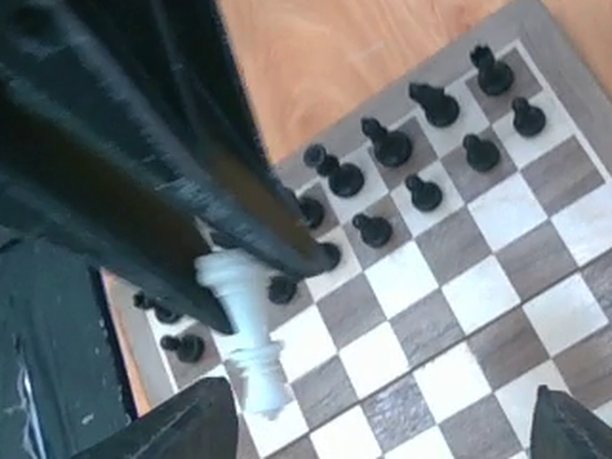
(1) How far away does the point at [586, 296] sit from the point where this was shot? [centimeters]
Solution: 35.5 cm
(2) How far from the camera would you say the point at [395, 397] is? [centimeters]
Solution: 38.6 cm
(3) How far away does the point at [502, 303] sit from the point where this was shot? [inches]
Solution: 14.7 in
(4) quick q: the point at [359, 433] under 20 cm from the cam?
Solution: No
